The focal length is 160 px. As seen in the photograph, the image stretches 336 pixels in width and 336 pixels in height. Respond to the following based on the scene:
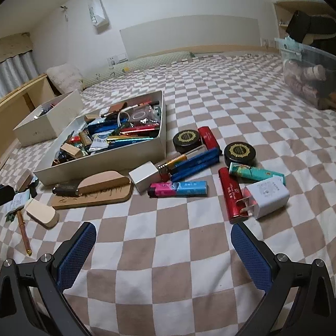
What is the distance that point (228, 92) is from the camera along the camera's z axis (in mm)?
437

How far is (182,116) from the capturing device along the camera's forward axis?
36.6 cm

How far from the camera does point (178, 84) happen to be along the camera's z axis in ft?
1.88

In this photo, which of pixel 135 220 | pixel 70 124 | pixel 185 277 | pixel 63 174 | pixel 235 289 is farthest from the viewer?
pixel 70 124

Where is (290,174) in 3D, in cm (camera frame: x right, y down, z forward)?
(17.3, 0.6, 17.6)

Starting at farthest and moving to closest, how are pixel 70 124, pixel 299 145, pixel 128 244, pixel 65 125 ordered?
pixel 65 125 > pixel 70 124 > pixel 299 145 > pixel 128 244

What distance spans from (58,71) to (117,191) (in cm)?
121.3

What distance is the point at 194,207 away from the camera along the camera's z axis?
0.19 m

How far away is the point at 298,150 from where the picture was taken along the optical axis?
0.21 m

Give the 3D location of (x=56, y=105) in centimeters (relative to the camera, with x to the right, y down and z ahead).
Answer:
(-44.7, -26.1, 49.3)

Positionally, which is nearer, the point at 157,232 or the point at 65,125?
the point at 157,232

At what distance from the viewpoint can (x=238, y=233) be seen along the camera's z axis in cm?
9.3

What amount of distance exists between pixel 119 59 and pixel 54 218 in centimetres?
133.6

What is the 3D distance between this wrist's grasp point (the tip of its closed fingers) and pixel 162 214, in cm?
6.2

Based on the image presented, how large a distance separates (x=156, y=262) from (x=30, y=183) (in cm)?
39.1

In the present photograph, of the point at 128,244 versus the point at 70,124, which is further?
the point at 70,124

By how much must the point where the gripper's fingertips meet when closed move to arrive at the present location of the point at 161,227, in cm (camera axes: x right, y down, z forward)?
(-0.5, 2.4, 4.7)

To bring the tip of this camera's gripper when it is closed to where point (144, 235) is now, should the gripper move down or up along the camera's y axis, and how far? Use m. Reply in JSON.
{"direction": "down", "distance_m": 0.033}

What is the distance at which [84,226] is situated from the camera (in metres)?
0.09

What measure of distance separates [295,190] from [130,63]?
1.30 metres

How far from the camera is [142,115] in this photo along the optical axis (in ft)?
1.09

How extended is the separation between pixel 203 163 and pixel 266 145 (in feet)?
0.40

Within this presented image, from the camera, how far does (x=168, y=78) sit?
662 mm

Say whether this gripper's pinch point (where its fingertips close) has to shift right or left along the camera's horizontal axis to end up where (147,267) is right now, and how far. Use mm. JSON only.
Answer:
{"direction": "left", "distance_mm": 19}

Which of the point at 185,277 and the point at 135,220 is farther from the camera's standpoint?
the point at 135,220

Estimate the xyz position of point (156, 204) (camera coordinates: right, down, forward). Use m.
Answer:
(-0.014, 0.048, 0.202)

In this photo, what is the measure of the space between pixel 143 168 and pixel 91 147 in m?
0.12
